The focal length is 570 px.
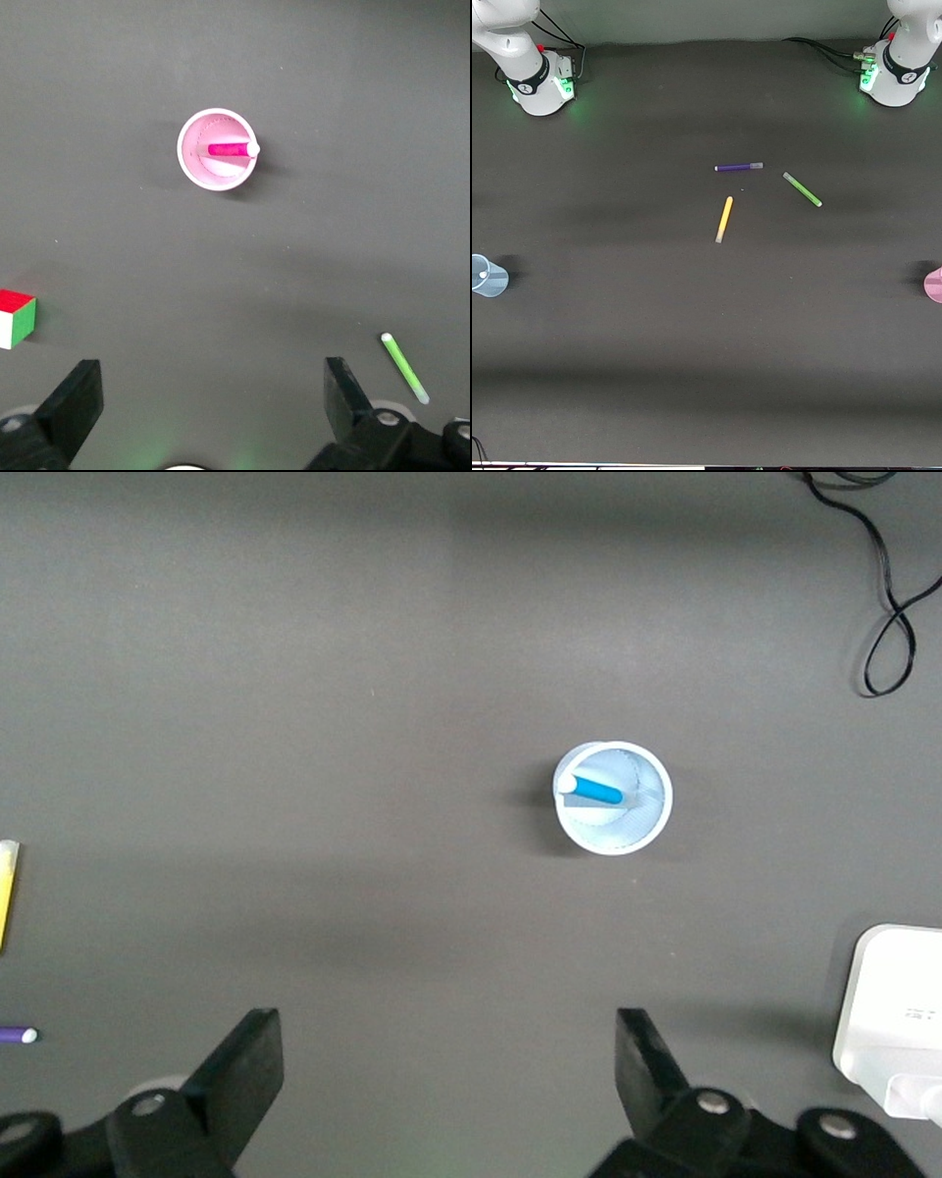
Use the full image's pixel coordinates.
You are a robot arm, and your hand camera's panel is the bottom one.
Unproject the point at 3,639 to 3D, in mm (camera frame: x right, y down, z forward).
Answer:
(-451, -179, 541)

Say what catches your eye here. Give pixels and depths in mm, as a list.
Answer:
- blue marker (594, 786): 463 mm

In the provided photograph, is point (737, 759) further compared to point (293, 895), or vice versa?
point (293, 895)

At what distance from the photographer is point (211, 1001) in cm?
60.0

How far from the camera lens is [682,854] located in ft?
1.78

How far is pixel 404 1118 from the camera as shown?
612 millimetres

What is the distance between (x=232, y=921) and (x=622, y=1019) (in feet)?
1.74

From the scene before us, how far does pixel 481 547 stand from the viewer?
50.4 centimetres

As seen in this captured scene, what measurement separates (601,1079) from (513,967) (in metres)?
0.15

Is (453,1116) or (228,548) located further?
(453,1116)

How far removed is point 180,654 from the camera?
53.4 cm

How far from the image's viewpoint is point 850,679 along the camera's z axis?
0.51 meters

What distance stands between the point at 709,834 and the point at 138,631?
0.57m

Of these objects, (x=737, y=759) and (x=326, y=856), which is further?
(x=326, y=856)

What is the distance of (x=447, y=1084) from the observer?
0.60m

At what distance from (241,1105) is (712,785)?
0.50 metres

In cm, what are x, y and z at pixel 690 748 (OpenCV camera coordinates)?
(20.0, -7.2, 52.5)

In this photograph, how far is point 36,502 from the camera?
51.7 centimetres
